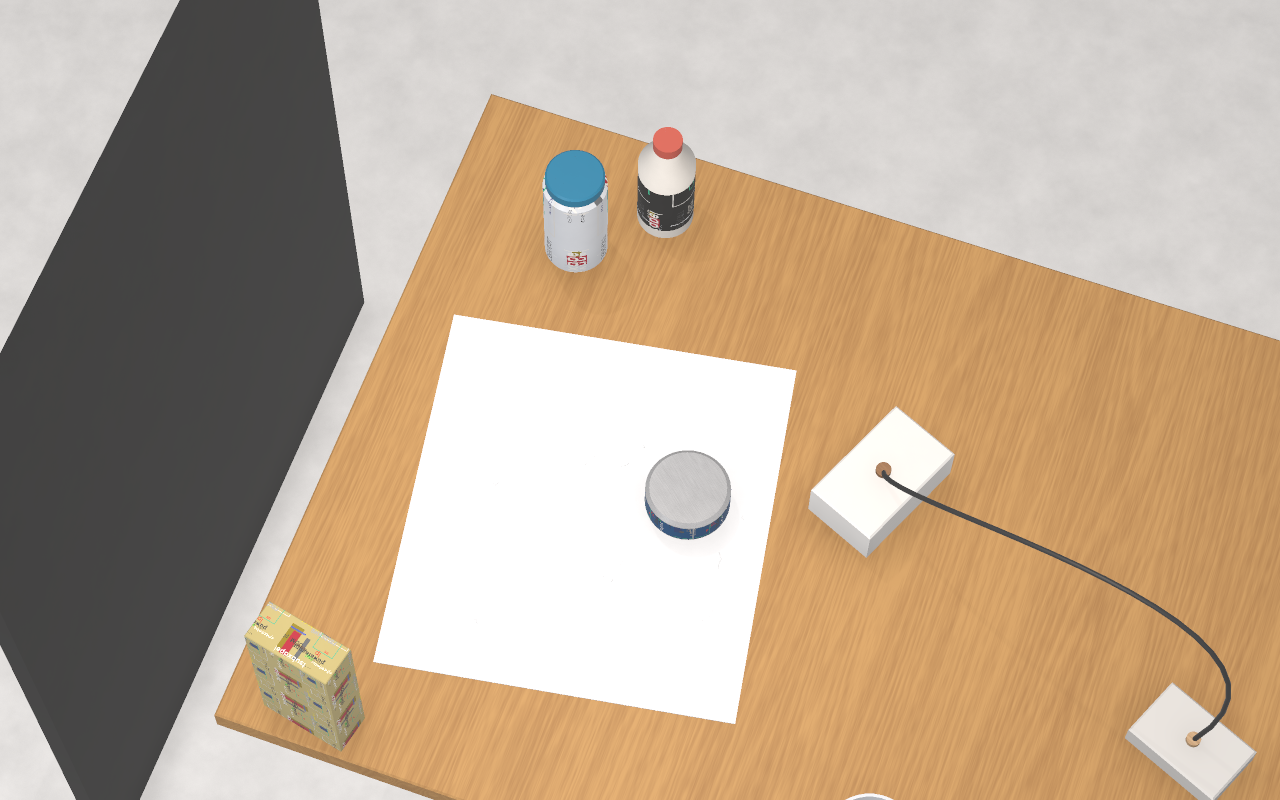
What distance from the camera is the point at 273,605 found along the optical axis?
2.744 meters

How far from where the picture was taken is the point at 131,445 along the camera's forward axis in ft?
9.961

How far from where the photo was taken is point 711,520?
294.8 cm

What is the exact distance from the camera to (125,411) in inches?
117.39

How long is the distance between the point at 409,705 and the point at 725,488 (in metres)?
0.375

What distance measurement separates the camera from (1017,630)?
2936 mm

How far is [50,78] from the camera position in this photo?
12.890ft

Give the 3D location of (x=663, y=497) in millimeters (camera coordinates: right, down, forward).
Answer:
(23, 96, 2956)

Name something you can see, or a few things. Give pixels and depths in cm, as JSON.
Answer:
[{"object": "box", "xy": [305, 676], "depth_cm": 272.6}, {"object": "bottle", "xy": [666, 184], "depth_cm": 303.0}]

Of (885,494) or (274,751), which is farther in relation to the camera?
(274,751)

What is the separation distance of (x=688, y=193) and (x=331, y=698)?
0.664m

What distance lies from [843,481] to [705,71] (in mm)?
1123

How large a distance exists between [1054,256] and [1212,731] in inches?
42.72

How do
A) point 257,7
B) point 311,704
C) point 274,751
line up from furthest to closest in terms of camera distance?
point 274,751 → point 257,7 → point 311,704

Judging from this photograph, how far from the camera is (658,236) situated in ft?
10.249

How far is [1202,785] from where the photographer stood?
2.840 metres

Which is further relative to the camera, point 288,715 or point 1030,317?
point 1030,317

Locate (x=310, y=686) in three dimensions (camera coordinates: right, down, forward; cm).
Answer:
(-30.1, 26.2, 274.5)
